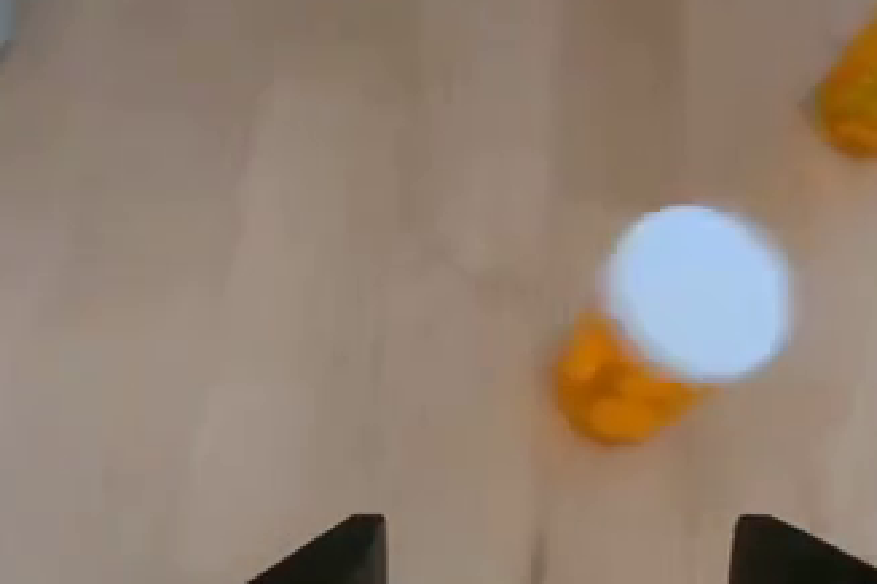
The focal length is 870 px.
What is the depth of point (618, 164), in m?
0.292
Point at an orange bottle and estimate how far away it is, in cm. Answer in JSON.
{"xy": [679, 330], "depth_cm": 20.0}
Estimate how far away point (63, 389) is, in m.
0.232
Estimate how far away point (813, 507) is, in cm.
26.2
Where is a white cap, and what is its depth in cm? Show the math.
Pixel: (698, 274)
Edge pixels: (634, 225), (769, 360)
Size in pixels = √((769 - 634)² + (360 - 225)²) = 191 px
True size ≈ 4.5 cm
Distance from the camera = focal length × true size / size in pixels = 870 × 4.5 / 191 = 20.5 cm
